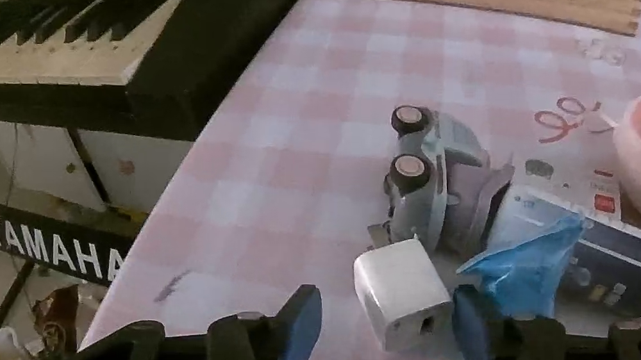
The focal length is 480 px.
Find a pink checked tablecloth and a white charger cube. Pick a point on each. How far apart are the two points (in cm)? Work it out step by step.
Pink checked tablecloth: pixel (338, 88), depth ≈ 28.1 cm
White charger cube: pixel (402, 300), depth ≈ 15.3 cm
Gap in the image plane ≈ 9.9 cm
Depth gap = 28.1 − 15.3 = 12.8 cm
Straight-line distance = √(gap in the image plane² + depth gap²) = √(9.9² + 12.8²) = 16.2 cm
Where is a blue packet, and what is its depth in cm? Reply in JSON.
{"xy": [530, 269], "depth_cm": 14.9}
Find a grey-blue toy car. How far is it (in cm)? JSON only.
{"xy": [434, 178], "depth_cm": 17.4}
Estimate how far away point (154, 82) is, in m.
0.273
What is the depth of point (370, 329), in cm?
17.3
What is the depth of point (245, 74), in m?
0.293
